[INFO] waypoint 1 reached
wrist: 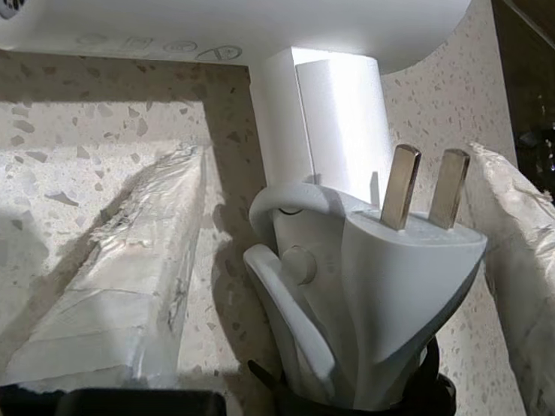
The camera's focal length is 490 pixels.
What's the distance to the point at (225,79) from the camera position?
0.228 meters.
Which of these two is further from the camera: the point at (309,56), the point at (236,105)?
The point at (236,105).
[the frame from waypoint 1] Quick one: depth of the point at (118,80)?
0.189 meters.
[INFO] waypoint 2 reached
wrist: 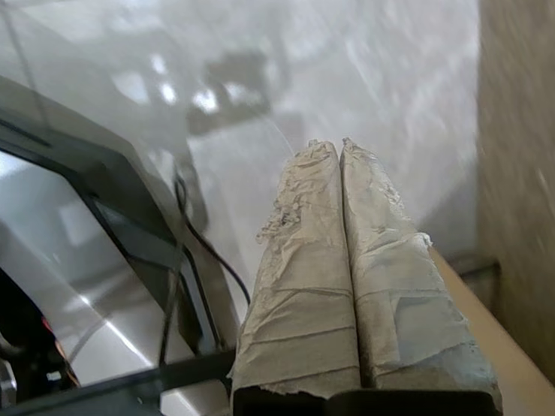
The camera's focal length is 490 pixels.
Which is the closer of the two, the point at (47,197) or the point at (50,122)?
The point at (47,197).
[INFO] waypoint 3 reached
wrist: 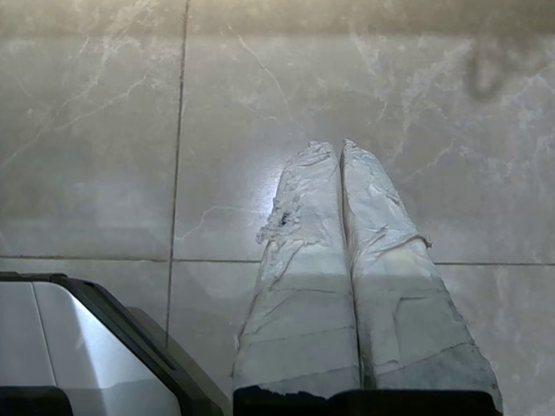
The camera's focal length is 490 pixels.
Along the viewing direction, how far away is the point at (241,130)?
0.674 meters.
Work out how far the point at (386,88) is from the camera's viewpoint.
0.674 meters.
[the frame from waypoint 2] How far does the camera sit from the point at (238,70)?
0.592 meters.
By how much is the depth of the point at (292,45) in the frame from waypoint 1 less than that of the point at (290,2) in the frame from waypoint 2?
0.393 meters.
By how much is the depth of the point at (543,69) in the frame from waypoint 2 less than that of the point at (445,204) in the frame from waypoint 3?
0.127 meters.
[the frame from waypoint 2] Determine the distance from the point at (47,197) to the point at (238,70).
0.290 meters.
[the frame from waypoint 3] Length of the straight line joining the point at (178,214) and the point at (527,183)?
0.475 meters.
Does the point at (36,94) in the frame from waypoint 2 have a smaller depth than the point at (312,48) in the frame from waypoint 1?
Nope.
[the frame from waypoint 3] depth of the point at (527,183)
0.645 meters.
